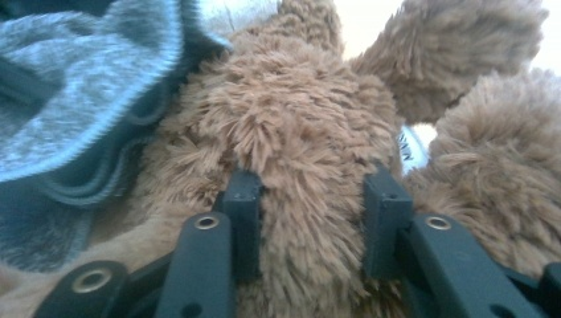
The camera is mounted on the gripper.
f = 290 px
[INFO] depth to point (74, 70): 11.3cm
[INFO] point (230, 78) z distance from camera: 11.1cm
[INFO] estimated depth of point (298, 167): 8.9cm
